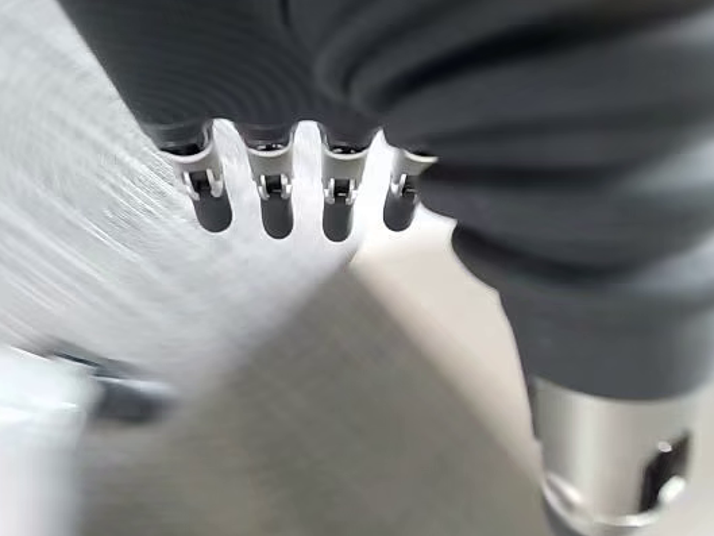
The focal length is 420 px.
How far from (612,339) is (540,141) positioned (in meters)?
0.032

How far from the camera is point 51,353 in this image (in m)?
0.509

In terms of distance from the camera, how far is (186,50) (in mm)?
74

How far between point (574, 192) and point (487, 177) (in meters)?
0.014

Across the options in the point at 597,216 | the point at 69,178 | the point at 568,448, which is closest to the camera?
the point at 597,216

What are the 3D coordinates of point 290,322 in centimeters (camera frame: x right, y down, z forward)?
(-10.2, 8.1, 62.5)

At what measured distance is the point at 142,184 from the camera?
55.0 centimetres

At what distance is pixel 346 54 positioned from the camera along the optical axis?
69 mm

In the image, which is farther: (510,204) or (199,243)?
(199,243)

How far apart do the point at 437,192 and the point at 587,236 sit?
1.11 inches

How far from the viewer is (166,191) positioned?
1.843 ft

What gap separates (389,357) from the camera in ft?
2.238

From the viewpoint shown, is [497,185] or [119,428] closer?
[497,185]

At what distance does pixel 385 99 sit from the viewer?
0.244ft

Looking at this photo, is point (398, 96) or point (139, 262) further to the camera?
point (139, 262)

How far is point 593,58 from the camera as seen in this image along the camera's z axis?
5.6cm

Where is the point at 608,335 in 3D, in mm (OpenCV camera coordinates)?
(39, 11, 66)

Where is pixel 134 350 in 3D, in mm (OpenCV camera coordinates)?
(-297, 109, 544)

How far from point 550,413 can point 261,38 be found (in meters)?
0.093

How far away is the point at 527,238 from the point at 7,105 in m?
0.640

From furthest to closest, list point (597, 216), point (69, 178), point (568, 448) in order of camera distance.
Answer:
point (69, 178), point (568, 448), point (597, 216)

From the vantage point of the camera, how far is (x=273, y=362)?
615 mm

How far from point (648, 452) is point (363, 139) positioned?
0.094m
